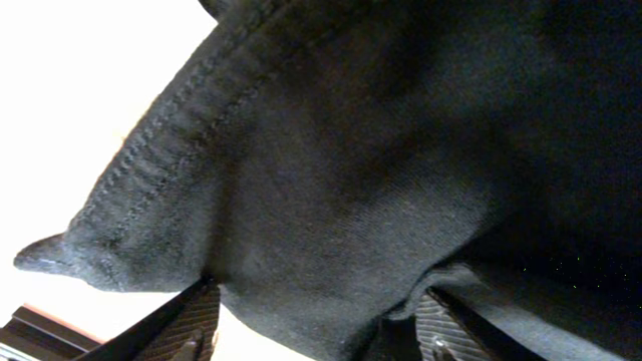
1. Estimate, in the real 3D scene, the distance from the spot at <20, 234> to the spot at <193, 282>. A rough figure will do.
4 inches.
2. In terms of distance to the camera, which is greater: the spot at <368, 292> or the spot at <20, 234>?
The spot at <20, 234>.
3. In this picture, how far from the camera is the spot at <99, 153>? A rough figure will do.
4 inches.
